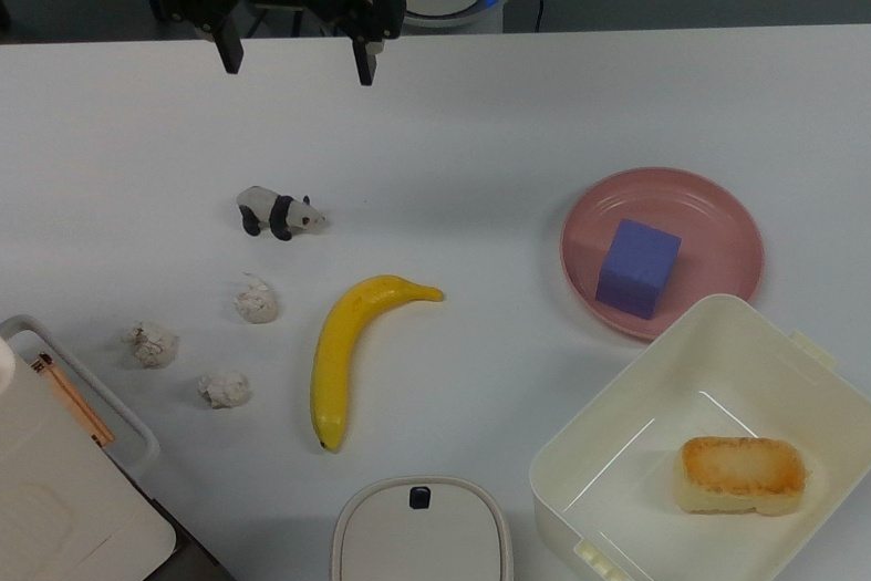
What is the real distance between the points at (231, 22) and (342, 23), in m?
0.089
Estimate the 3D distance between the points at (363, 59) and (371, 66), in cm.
1.1
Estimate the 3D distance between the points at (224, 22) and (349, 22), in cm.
9.1
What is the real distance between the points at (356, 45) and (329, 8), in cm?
3.3
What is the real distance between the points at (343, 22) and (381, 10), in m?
0.028
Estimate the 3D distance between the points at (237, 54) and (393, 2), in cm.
12.2
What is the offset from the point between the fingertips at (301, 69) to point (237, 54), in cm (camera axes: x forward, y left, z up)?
-0.5, 4.2, 0.8
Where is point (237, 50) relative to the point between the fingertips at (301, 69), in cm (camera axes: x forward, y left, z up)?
-0.6, 4.2, 1.1
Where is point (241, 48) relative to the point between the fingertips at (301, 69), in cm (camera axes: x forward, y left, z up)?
0.2, 4.1, 1.5
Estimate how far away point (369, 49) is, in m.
0.631
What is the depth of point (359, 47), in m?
0.624
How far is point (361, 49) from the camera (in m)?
0.629
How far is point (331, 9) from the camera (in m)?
0.596
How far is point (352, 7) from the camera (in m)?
0.621
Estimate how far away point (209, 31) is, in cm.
63.1
